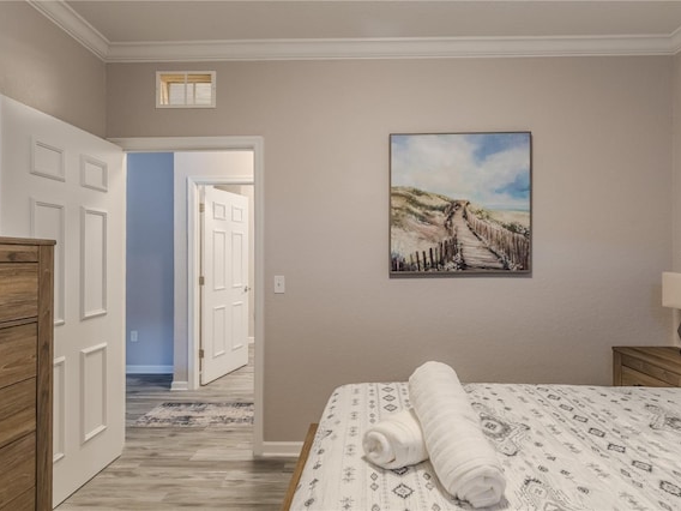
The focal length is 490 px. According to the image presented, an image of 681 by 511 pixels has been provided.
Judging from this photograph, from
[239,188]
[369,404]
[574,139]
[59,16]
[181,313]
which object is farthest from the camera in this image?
[239,188]

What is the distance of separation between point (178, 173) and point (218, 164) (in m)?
0.43

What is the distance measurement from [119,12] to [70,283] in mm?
1529

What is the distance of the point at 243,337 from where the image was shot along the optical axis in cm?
571

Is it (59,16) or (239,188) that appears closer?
(59,16)

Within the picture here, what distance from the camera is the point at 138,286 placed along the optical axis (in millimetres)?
5349

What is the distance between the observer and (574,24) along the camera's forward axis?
114 inches

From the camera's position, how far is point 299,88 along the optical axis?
3.20m

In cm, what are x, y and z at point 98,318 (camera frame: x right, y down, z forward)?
(-141, 37, 287)

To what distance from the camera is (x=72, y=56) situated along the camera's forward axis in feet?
9.35

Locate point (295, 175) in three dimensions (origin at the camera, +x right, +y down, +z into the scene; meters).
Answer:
(-0.29, -0.52, 3.19)

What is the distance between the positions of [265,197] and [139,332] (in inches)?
120

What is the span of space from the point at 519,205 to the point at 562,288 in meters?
0.60

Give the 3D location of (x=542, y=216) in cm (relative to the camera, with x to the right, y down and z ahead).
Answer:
(129, -25, 314)

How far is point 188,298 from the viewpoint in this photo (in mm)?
4831

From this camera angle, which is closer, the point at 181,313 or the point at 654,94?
the point at 654,94

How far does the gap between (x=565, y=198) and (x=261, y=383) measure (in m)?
2.28

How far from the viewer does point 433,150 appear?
3141 millimetres

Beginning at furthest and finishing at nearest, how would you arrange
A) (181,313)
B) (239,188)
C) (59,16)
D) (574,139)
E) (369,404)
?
(239,188)
(181,313)
(574,139)
(59,16)
(369,404)

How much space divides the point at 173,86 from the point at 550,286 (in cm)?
278

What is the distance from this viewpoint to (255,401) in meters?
3.21

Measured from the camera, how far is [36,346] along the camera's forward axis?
6.10ft
